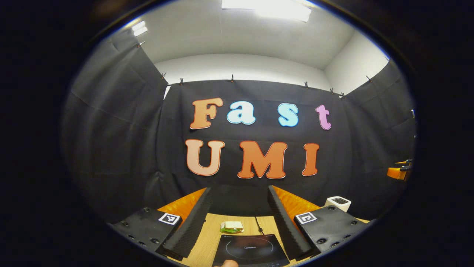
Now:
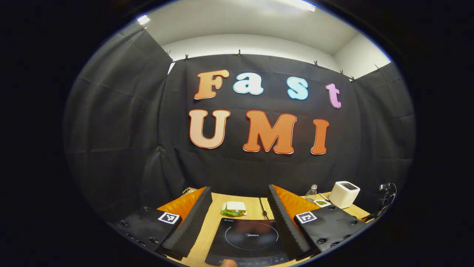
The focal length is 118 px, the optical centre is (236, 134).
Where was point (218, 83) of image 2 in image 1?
[212, 113]
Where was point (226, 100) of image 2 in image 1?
[221, 130]
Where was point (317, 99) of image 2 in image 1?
[307, 123]
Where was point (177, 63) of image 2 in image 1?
[173, 87]
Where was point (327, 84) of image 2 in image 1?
[317, 107]
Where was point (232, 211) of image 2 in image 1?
[230, 229]
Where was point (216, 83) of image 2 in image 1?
[210, 112]
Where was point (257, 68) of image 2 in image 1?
[249, 96]
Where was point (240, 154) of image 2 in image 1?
[235, 180]
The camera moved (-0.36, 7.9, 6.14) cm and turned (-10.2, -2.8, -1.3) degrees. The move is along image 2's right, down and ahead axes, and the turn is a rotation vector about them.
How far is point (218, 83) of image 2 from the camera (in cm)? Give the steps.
In image 1: (212, 113)
Lens distortion: too large to triangulate
Depth ≈ 84.6 cm
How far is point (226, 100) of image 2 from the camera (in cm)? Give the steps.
In image 1: (221, 130)
Lens distortion: too large to triangulate
Depth ≈ 82.0 cm
